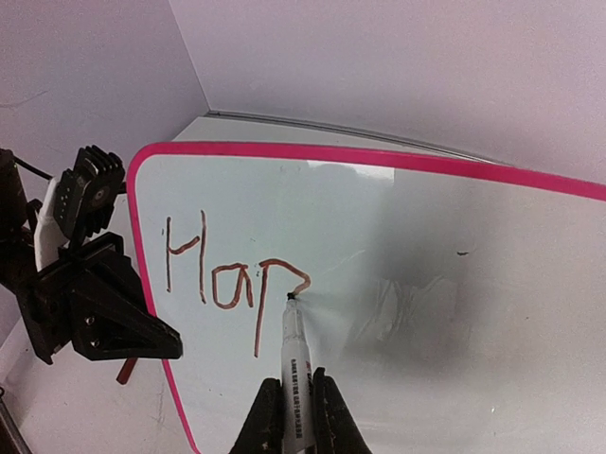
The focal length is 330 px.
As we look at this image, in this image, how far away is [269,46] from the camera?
1.824 feet

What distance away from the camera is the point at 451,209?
0.111 meters

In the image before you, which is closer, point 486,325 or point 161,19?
point 486,325

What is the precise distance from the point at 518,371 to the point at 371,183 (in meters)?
0.114

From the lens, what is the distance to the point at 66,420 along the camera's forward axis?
30.5 cm

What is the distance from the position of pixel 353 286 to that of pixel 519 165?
0.502 m

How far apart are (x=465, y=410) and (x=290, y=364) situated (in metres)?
0.109

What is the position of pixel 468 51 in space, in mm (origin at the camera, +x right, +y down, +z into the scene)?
(248, -255, 378)

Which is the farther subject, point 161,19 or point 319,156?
point 161,19

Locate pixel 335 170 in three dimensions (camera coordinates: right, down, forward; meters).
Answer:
(0.015, -0.022, 0.122)

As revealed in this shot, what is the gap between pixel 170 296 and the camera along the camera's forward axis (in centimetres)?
17.6

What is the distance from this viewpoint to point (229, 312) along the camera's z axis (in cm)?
16.4

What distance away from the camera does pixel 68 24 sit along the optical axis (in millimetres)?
399

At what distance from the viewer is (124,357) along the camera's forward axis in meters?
0.190

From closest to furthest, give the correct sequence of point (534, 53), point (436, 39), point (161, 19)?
1. point (534, 53)
2. point (436, 39)
3. point (161, 19)

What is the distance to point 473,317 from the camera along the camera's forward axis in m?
0.120

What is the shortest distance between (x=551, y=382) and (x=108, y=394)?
439 mm

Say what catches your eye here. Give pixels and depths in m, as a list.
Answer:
- board (445, 285): 0.120 m
- marker (292, 345): 0.106 m
